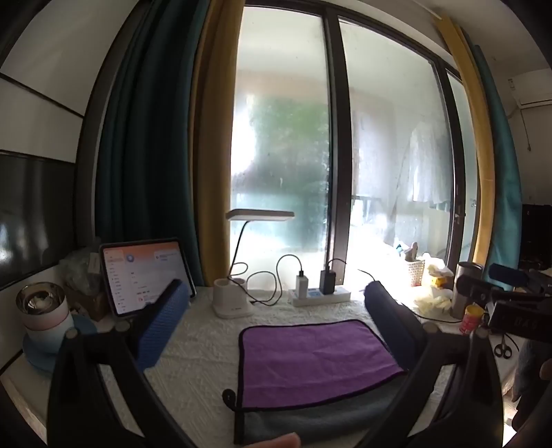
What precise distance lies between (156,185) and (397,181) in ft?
3.075

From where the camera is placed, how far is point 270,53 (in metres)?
0.690

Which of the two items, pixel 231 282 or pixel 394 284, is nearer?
pixel 231 282

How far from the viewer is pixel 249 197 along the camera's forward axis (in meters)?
0.751

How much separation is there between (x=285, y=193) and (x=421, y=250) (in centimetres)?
77.3

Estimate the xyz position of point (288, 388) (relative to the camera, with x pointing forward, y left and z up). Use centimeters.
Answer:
(25.6, -2.2, -25.9)

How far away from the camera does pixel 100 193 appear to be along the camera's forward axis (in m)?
0.468

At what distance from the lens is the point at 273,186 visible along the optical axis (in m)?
0.761

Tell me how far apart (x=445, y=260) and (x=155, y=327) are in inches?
55.58

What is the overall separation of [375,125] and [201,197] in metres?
0.755

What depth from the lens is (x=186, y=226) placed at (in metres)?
0.559

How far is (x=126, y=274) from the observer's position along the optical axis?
404mm

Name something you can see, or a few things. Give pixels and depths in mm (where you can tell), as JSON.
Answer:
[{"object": "purple towel", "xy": [311, 362], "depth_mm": 322}, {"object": "power strip", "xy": [321, 295], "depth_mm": 590}, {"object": "white desk lamp", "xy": [238, 296], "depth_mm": 531}, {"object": "blue coaster", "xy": [39, 360]}, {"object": "tablet", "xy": [145, 276], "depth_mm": 442}]

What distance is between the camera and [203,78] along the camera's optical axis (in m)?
0.498

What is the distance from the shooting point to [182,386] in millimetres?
234

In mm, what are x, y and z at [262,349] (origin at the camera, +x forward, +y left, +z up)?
(360, 23, -246)

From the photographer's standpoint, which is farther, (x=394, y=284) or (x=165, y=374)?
(x=394, y=284)
